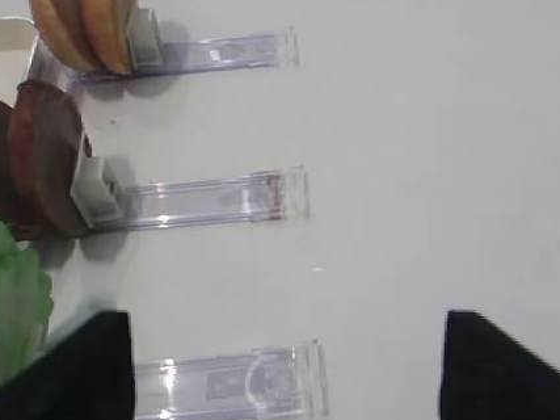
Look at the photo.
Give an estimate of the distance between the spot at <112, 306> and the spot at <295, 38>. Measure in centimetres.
25.7 centimetres
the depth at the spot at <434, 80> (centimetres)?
46.1 centimetres
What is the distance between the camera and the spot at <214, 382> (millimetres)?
337 millimetres
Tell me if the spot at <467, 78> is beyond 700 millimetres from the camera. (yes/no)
no
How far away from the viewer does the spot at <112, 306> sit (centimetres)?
37.3 centimetres
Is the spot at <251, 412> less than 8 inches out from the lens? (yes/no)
no
